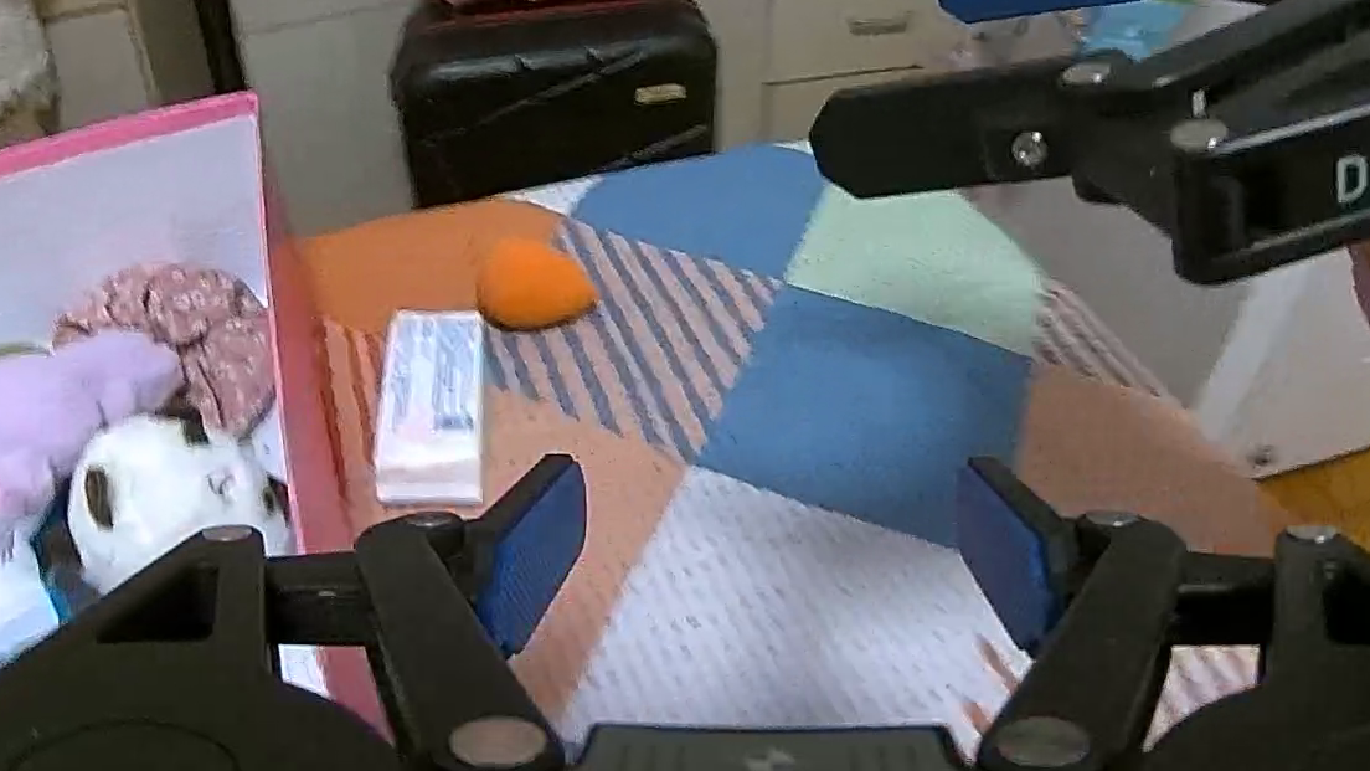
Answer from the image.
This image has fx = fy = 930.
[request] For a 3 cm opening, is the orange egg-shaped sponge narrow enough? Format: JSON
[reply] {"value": false}
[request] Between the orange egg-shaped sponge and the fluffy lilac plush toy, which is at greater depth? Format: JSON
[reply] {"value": "orange egg-shaped sponge"}
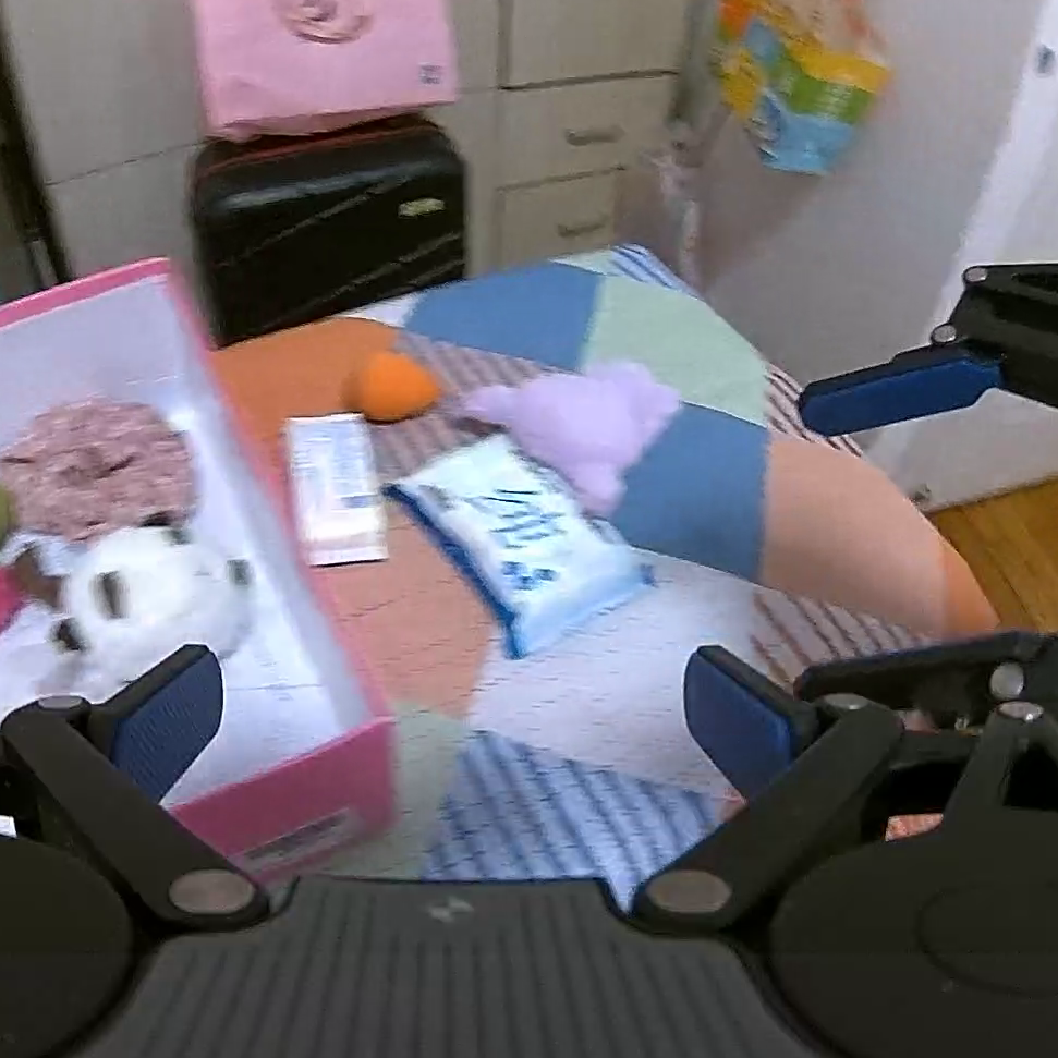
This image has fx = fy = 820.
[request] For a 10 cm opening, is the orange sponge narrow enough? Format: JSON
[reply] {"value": true}
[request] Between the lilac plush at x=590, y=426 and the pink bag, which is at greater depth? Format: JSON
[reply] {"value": "pink bag"}
